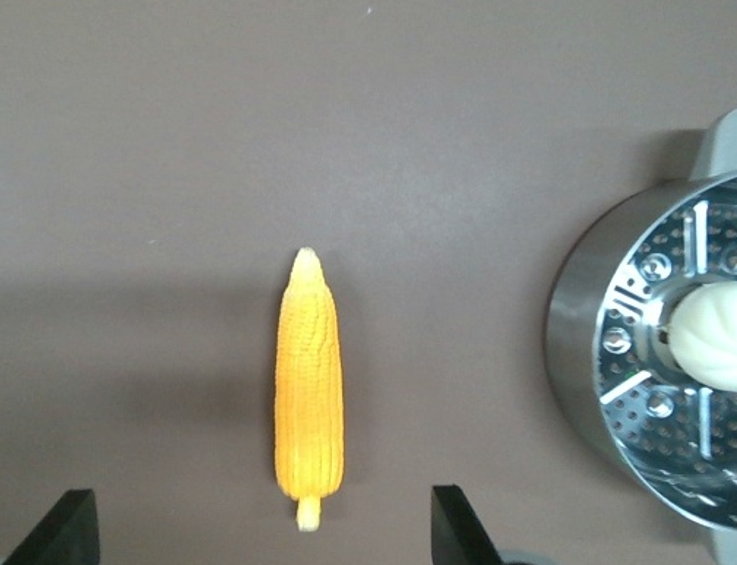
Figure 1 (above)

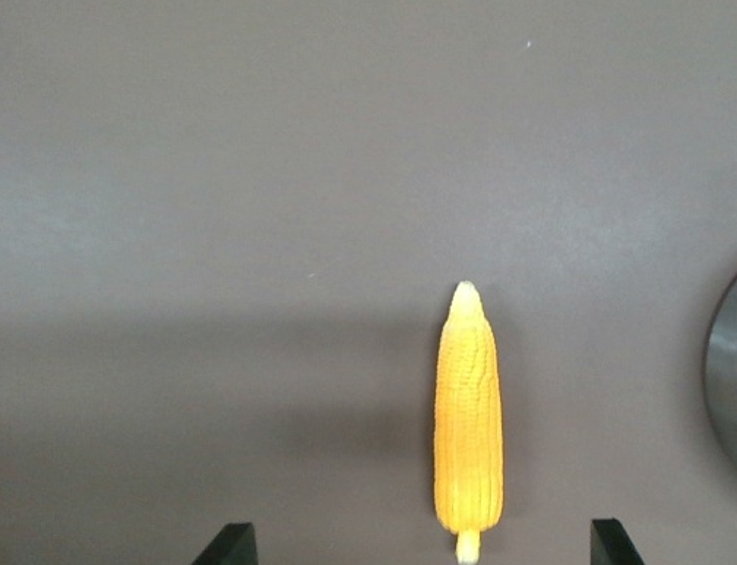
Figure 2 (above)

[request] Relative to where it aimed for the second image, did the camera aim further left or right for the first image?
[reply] right
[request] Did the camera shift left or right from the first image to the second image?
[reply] left
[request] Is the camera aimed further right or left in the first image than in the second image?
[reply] right
